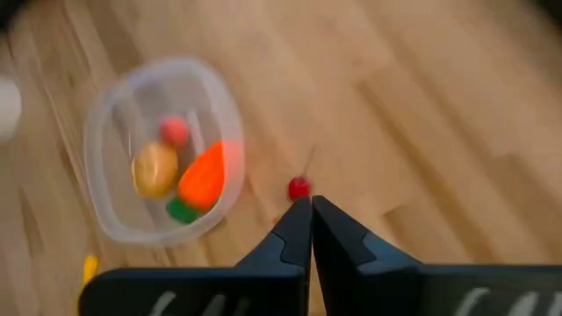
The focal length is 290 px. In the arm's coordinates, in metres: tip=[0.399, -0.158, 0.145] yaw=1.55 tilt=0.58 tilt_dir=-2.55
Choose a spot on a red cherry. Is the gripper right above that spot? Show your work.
Red cherry: pixel (299, 184)
Spot straight below the gripper: (358, 198)
Gap right in the picture ≈ -0.050 m
Gap up in the picture ≈ 0.012 m
Picture right, in the arm's axes = (cos(yaw), sin(yaw)) = (cos(1.55), sin(1.55)) = (0.021, 1.000)
Picture up, in the arm's axes = (-sin(yaw), cos(yaw)) = (-1.000, 0.021)
Move = gap right × picture right + gap up × picture up = -0.050 × (0.021, 1.000) + 0.012 × (-1.000, 0.021) = (-0.013, -0.050) m
Target = tip + move = (0.399, -0.158) + (-0.013, -0.050) = (0.386, -0.208) m
Distance to move = √((-0.013)² + (-0.050)²) = 0.052 m
Lined up (within 0.02 m)? 0.052 ≥ 0.02, so no
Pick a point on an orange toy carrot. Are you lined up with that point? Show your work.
Orange toy carrot: pixel (202, 181)
Spot straight below the gripper: (358, 198)
Gap right in the picture ≈ -0.134 m
Gap up in the picture ≈ 0.015 m
Picture right, in the arm's axes = (cos(yaw), sin(yaw)) = (cos(1.55), sin(1.55)) = (0.021, 1.000)
Picture up, in the arm's axes = (-sin(yaw), cos(yaw)) = (-1.000, 0.021)
Move = gap right × picture right + gap up × picture up = -0.134 × (0.021, 1.000) + 0.015 × (-1.000, 0.021) = (-0.018, -0.134) m
Target = tip + move = (0.399, -0.158) + (-0.018, -0.134) = (0.381, -0.292) m
Distance to move = √((-0.018)² + (-0.134)²) = 0.135 m
Lined up (within 0.02 m)? 0.135 ≥ 0.02, so no
